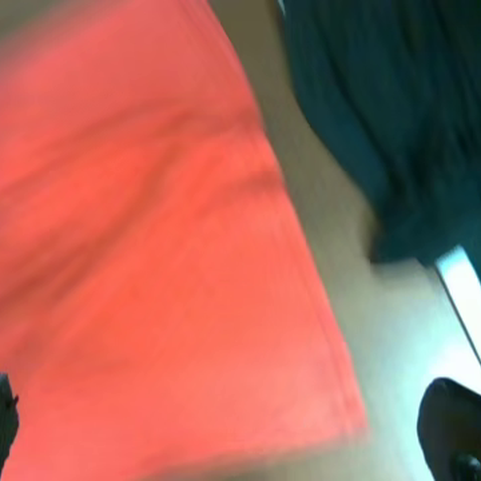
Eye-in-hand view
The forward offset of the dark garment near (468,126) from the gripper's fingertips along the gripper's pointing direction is 34 cm.
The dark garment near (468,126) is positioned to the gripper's right.
